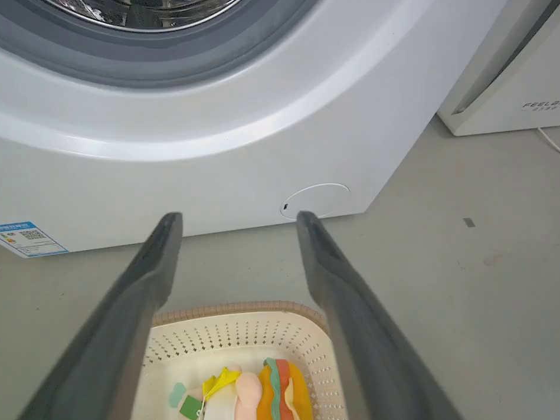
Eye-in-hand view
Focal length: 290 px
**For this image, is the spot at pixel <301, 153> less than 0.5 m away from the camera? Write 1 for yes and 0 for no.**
1

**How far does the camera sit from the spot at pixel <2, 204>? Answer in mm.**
316 mm

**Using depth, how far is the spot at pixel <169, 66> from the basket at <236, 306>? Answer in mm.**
253 mm

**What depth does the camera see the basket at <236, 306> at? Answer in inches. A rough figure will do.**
12 in

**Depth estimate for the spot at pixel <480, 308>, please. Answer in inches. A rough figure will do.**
20 in

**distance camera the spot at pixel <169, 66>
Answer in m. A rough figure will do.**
0.25 m

